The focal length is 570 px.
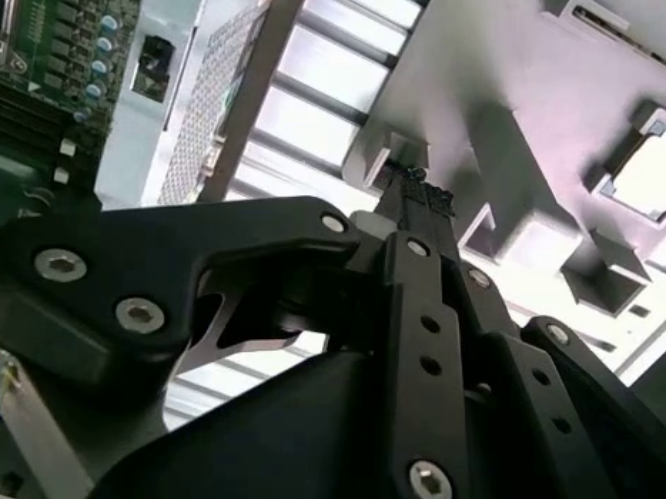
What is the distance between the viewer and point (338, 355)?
0.291 ft

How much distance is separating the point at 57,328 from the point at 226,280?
31 millimetres

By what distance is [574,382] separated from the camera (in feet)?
0.346

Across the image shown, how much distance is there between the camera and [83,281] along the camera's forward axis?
0.076 meters

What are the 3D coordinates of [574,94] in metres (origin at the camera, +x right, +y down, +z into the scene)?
(0.143, -0.092, 0.326)

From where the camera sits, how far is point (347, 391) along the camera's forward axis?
82mm

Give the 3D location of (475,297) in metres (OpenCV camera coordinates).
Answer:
(0.029, 0.010, 0.115)

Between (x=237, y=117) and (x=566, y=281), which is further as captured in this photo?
(x=566, y=281)

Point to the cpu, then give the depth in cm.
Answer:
[661, 174], 33.1 cm

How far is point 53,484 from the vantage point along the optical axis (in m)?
0.072

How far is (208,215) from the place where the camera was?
10.0 cm

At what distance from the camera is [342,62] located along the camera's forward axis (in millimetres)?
335

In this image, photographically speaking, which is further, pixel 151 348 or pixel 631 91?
pixel 631 91

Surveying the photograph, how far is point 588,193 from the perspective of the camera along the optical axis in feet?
1.178

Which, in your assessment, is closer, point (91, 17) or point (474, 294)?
point (474, 294)

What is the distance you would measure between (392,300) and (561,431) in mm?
33

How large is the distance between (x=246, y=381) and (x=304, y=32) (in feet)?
0.942

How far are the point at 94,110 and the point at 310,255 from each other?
0.285m
